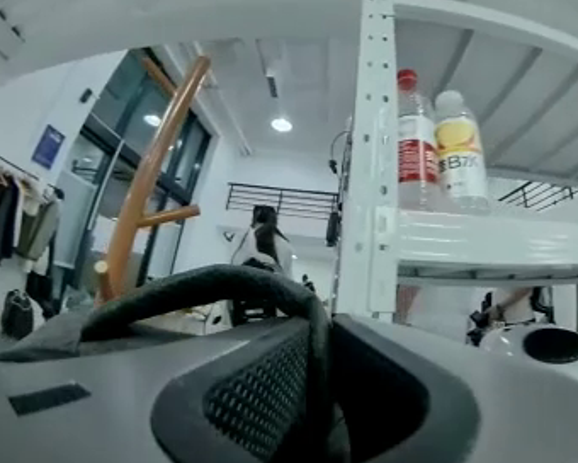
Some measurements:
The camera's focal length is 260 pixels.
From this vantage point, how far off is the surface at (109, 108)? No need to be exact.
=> 10ft.
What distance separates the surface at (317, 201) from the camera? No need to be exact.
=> 22ft.
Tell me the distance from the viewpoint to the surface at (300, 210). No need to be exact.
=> 22ft.
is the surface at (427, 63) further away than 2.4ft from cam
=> No.
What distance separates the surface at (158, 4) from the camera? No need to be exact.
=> 4ft.
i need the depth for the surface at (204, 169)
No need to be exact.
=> 19ft.
